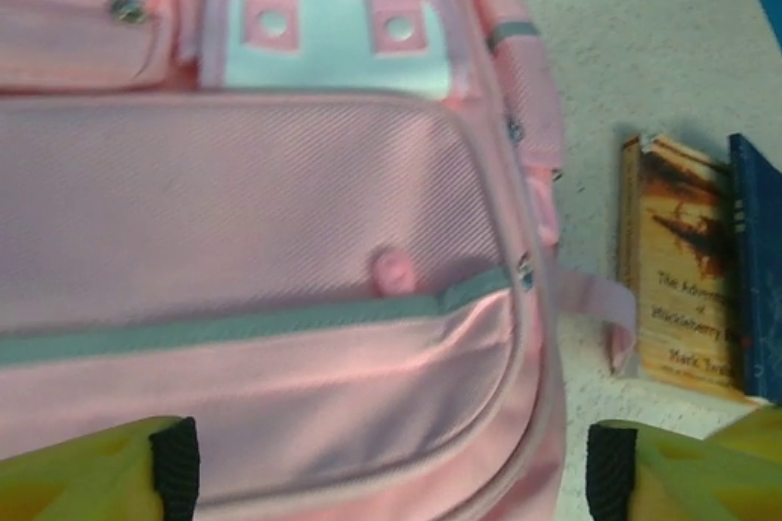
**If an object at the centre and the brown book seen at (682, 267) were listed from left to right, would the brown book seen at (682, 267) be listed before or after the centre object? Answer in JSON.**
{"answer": "after"}

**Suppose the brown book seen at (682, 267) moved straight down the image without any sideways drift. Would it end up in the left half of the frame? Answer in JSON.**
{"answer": "no"}

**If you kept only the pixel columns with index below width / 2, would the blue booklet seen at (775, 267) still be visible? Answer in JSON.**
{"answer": "no"}

